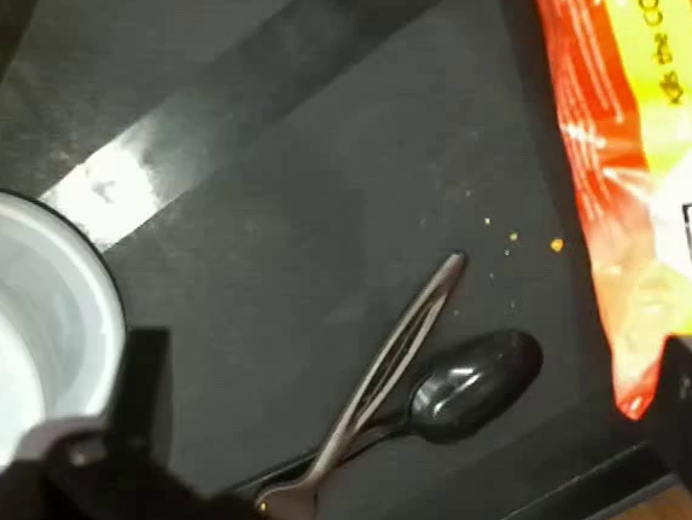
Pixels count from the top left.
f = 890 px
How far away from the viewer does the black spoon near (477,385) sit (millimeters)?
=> ~368 millimeters
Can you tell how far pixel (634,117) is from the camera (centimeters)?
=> ~29 centimeters
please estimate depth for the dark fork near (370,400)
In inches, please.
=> ~15 inches
